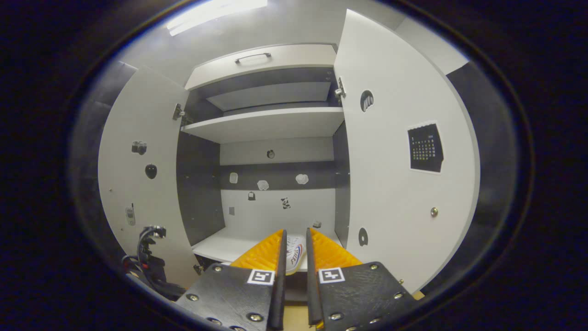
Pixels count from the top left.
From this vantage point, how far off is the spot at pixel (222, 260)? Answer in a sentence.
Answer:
The range from the camera to the spot at pixel (222, 260) is 305 millimeters.
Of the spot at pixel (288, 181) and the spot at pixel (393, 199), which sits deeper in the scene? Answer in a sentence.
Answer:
Comparing how far the spot at pixel (288, 181) and the spot at pixel (393, 199) are from the camera, the farther is the spot at pixel (288, 181).
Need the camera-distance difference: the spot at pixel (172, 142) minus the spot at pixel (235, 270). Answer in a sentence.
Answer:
The difference in camera distance, the spot at pixel (172, 142) minus the spot at pixel (235, 270), is 239 millimeters.
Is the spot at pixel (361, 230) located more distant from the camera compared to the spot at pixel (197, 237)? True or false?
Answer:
False
